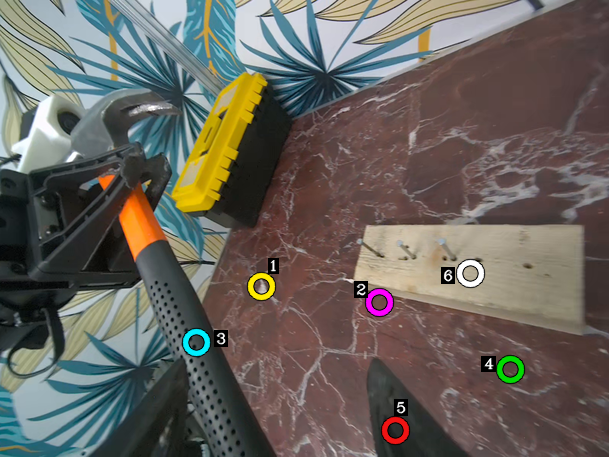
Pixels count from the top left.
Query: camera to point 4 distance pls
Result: 0.269m
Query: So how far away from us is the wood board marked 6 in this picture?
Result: 0.283m
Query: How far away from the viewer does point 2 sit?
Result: 0.370m
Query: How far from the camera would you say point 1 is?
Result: 0.534m
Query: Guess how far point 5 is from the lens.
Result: 0.077m
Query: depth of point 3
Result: 0.113m
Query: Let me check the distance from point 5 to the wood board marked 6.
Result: 0.250m
